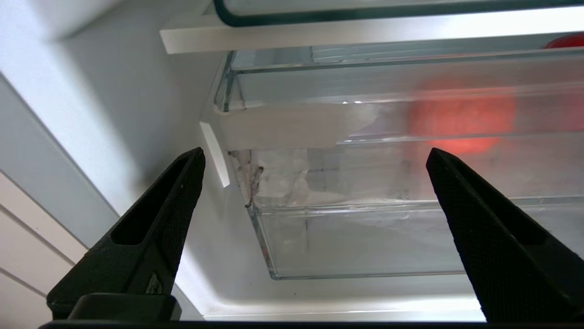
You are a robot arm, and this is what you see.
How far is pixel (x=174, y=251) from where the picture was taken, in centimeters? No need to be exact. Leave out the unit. 10
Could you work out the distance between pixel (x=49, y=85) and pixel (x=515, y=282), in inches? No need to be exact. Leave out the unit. 6
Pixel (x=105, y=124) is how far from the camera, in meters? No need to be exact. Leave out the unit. 0.10
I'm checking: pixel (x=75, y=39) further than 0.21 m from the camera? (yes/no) No
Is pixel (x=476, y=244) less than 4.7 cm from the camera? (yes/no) No
